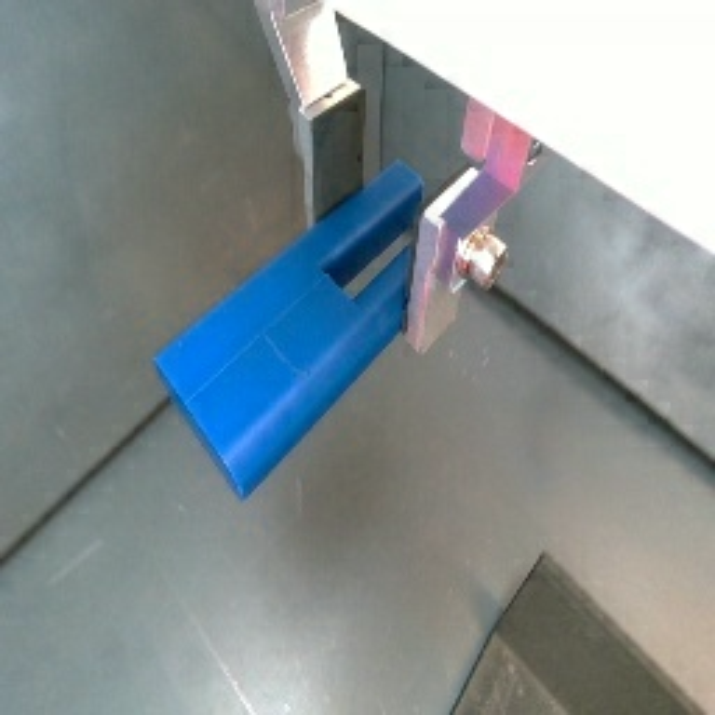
[request] Give me the depth of pixel <526, 196>.
[reply] approximately 30.0 cm
[request] Say the depth of pixel <638, 129>.
[reply] approximately 6.2 cm
[request] How far away does pixel <308, 68> sit from the point where this was shot?
[reply] approximately 12.8 cm
[request] Which sits further from the lens, pixel <668, 322> or pixel <347, 57>?
[reply] pixel <347, 57>
[request] How far back from the lens is pixel <317, 562>?
[reply] approximately 23.8 cm
[request] Find out if pixel <110, 372> is farther than 40 cm from the camera
Write 1 for yes and 0 for no.
[reply] 0
